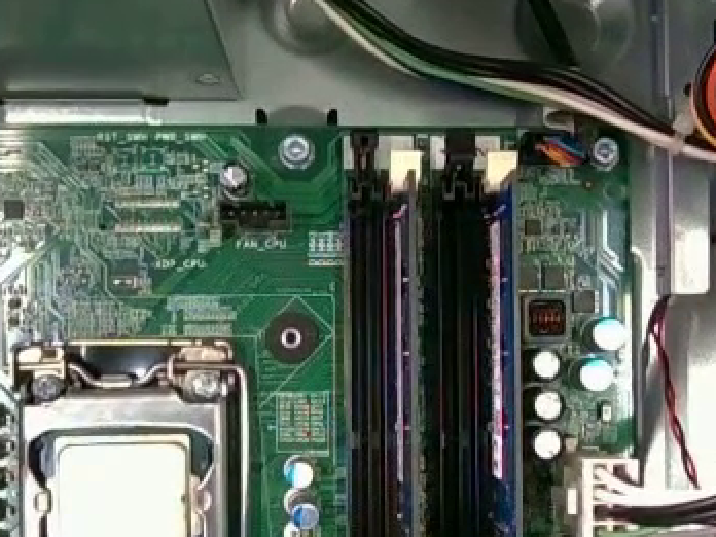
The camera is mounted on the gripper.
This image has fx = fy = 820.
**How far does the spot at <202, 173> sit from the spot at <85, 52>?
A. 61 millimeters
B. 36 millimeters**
B

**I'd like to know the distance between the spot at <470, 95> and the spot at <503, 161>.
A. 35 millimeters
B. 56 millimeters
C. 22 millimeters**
A

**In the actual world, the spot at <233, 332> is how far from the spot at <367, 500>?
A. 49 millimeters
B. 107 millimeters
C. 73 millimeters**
A

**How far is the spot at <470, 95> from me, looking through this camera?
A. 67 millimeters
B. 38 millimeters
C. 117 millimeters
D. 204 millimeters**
D

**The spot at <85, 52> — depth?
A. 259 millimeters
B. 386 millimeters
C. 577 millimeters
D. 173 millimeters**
D

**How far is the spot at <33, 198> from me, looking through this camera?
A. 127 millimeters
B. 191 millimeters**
B

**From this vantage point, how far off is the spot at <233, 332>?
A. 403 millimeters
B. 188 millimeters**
B

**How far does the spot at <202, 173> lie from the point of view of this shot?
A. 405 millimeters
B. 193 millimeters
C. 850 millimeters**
B

